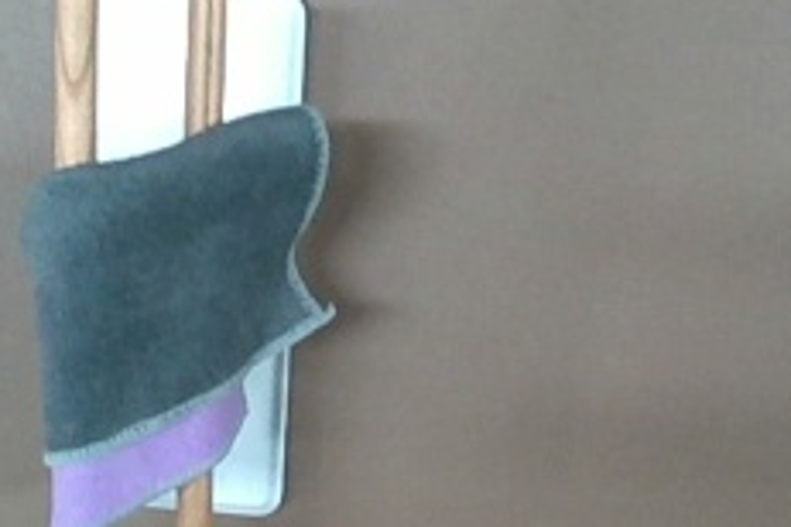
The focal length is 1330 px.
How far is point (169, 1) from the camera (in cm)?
58.2
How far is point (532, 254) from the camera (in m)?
0.606
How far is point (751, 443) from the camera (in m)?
0.619
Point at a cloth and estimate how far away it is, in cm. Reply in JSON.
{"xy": [97, 491], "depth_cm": 50.1}
